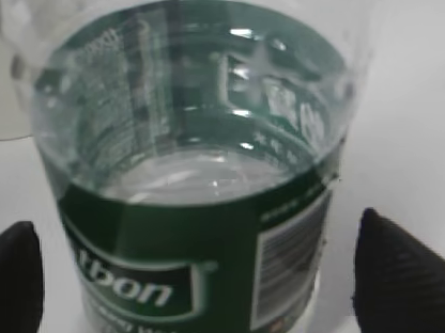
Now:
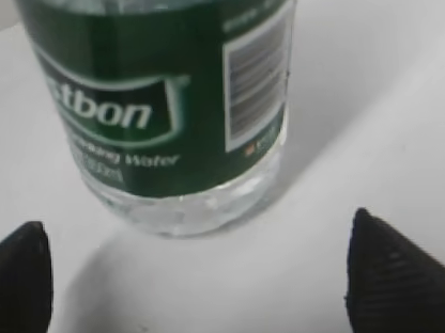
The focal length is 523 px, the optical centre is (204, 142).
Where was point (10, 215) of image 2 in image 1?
out of view
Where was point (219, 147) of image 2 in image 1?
[243, 327]
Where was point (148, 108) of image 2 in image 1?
[169, 289]
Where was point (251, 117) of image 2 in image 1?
[282, 296]
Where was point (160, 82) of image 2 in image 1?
[186, 267]
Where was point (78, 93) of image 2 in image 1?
[95, 262]
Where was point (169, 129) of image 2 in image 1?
[189, 310]
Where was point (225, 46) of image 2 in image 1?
[260, 235]
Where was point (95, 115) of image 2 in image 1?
[111, 285]
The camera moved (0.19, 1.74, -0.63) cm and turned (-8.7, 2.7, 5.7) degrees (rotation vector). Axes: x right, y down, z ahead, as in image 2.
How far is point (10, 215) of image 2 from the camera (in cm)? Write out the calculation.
Same point in image 1: out of view, so can't triangulate
Depth by eye: about 15.6 cm
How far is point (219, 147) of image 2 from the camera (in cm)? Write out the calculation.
Same point in image 1: (243, 327)
Lens distortion: small
Without the rotation = (243, 327) rotated by (8.7, -2.7, -5.7) degrees = (231, 238)
Disparity in y = 238 - 147 = 91 px
Pixels from centre = 238 - 142 = 96 px
Depth = (focal length * move down - pixels from centre * move ahead) / disparity = (523 * 1.74 - 96 * (-0.63)) / 91 = (910.02 - (-60.48)) / 91 = 970.5 / 91 = 10.7 cm
